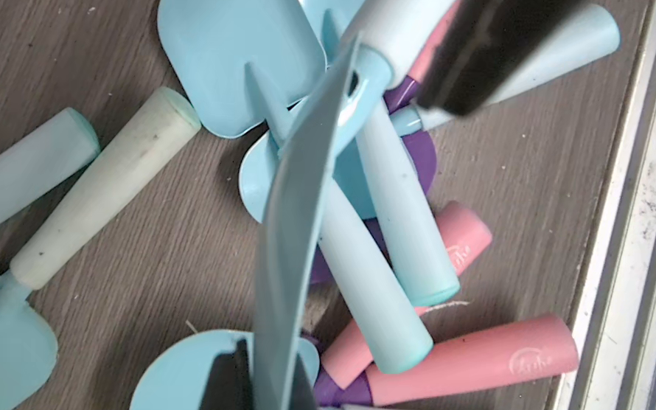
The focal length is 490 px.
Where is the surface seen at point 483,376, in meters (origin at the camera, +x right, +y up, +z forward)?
(0.071, -0.073, 0.273)

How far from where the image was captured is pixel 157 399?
0.215 m

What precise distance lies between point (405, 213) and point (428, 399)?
0.108m

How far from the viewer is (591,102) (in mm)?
321

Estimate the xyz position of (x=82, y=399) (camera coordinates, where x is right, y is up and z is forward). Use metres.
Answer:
(-0.114, -0.082, 0.231)

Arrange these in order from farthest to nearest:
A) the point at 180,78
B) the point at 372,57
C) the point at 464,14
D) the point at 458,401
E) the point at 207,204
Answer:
the point at 458,401 → the point at 207,204 → the point at 180,78 → the point at 372,57 → the point at 464,14

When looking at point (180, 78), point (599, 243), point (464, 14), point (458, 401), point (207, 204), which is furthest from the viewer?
point (599, 243)

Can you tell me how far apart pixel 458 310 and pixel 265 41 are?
17.2cm

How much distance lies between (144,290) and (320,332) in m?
0.091

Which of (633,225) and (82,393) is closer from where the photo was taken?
(82,393)

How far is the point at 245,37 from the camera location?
23.8 centimetres

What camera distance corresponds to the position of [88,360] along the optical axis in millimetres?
231

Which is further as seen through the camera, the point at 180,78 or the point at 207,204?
the point at 207,204

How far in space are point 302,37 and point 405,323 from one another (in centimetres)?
13.1

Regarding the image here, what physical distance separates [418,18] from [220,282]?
16.9cm

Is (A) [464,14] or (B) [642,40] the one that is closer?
(A) [464,14]

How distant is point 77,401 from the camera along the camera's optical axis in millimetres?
231

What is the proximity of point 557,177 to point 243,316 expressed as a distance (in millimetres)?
196

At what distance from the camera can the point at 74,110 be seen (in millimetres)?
201

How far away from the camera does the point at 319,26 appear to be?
0.813ft

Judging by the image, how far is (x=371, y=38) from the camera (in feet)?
0.389

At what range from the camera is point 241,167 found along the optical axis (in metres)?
0.233

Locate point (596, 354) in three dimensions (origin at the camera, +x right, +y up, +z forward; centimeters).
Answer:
(14.7, -7.4, 33.0)
